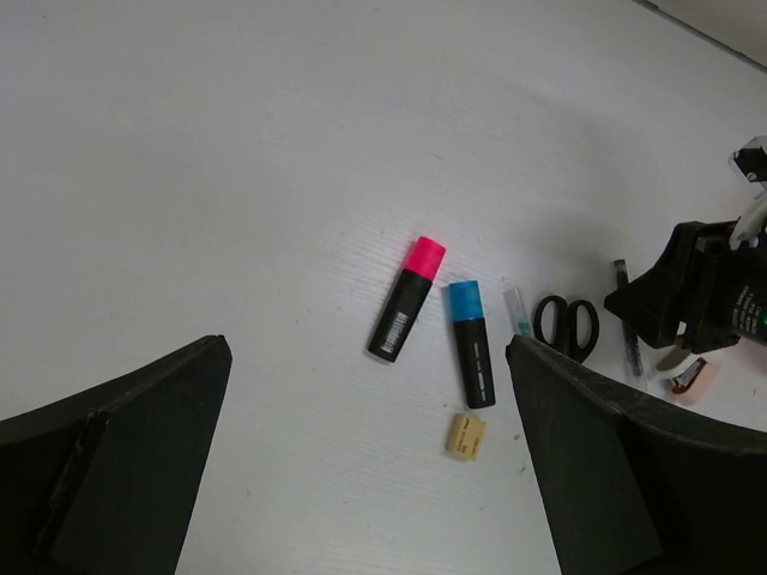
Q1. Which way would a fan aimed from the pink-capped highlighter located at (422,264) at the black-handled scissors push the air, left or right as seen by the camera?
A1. right

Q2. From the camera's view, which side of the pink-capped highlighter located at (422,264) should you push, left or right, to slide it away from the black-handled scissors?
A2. right

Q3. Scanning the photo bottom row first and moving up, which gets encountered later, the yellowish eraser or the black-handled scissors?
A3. the black-handled scissors

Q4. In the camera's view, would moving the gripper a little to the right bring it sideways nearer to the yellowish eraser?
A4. yes

